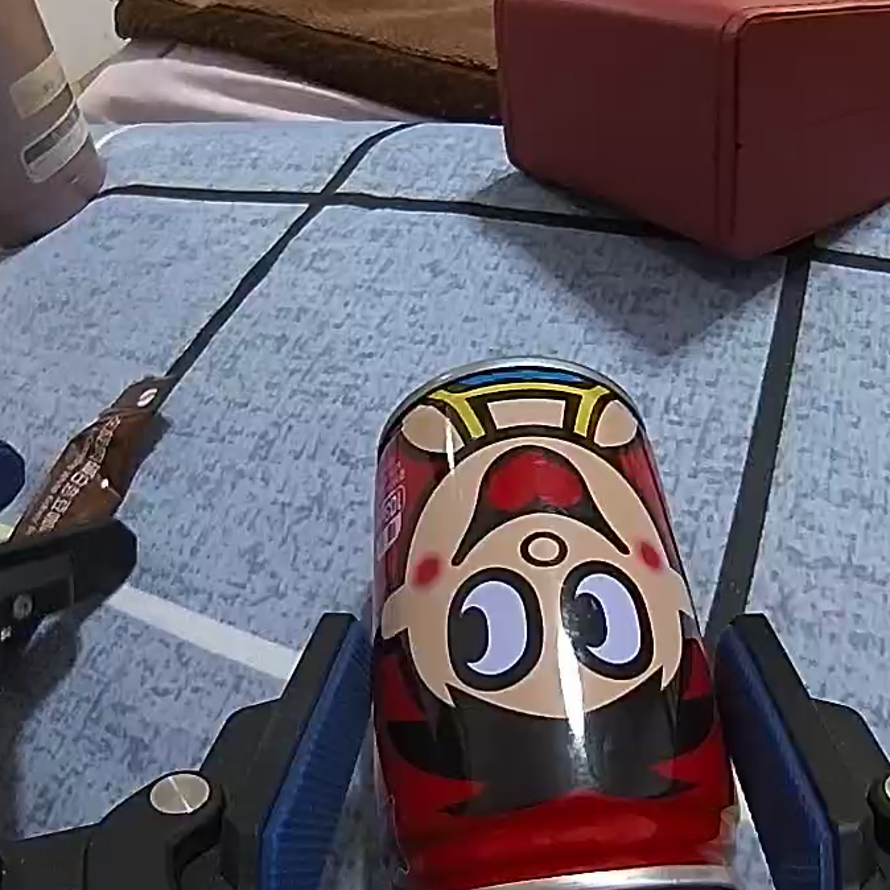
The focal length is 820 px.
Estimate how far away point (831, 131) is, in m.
0.199
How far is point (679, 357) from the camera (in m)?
0.199
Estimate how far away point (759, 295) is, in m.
0.211
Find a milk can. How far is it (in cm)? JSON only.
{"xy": [548, 670], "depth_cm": 9.8}
